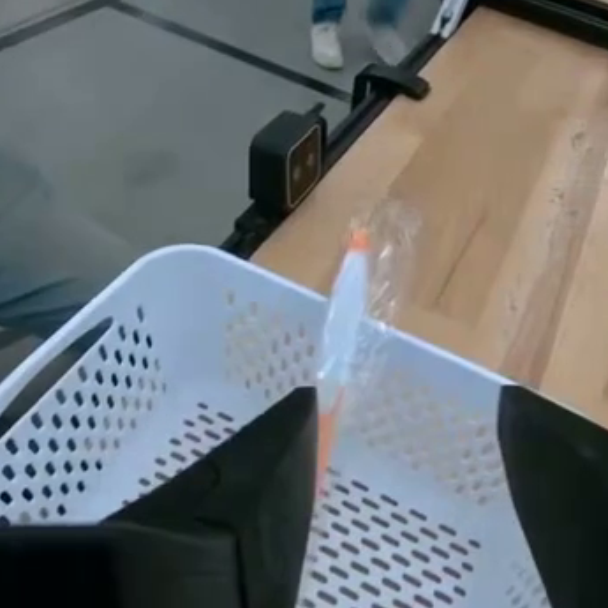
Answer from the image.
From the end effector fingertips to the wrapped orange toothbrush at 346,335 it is 9.7 cm.
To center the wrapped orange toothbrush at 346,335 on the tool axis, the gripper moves 1.3 cm to the left and 2.5 cm down.
